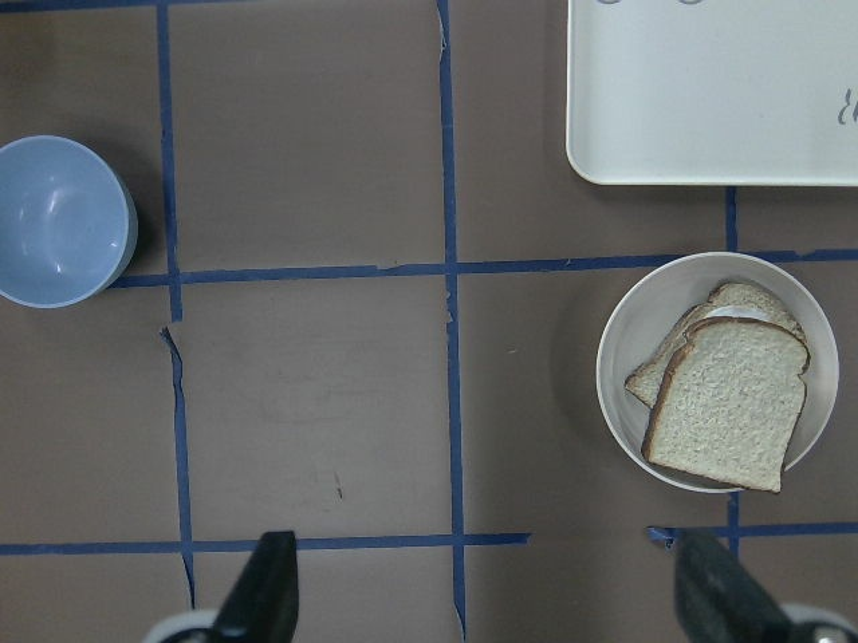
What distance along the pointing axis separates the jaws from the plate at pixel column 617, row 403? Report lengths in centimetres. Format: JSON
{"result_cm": 36.4}
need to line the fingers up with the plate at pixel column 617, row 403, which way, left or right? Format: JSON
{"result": "right"}
